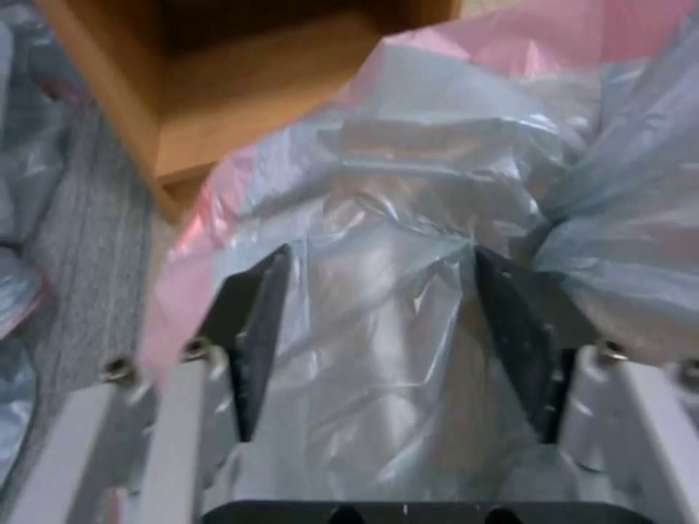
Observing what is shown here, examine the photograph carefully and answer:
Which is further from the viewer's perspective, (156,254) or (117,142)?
(117,142)

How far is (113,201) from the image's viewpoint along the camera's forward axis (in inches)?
20.45

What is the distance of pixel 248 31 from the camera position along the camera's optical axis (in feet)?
1.793

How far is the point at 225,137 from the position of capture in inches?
18.02

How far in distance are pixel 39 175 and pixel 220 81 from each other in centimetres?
28.8

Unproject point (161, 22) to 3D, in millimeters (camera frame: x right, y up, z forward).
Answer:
(-285, 273, 539)

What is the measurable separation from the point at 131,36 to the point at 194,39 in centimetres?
12.5

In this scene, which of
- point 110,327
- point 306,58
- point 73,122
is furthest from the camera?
point 73,122

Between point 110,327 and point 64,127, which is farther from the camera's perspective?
point 64,127

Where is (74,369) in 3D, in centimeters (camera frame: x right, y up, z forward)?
(-32.4, -9.6, 41.9)

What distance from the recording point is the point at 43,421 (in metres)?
0.396

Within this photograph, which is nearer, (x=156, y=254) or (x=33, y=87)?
(x=156, y=254)

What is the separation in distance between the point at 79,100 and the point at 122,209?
0.232 m

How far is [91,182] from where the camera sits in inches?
21.15

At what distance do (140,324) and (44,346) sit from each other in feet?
0.388

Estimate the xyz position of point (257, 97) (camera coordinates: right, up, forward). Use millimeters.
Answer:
(-124, 166, 484)

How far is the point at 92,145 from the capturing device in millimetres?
569

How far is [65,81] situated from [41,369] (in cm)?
38.8

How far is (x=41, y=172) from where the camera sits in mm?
520

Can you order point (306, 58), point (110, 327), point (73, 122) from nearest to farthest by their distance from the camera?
1. point (110, 327)
2. point (306, 58)
3. point (73, 122)

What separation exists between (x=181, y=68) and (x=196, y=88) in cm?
4.8

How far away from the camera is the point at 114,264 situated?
475 millimetres

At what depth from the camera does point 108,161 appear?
553 mm
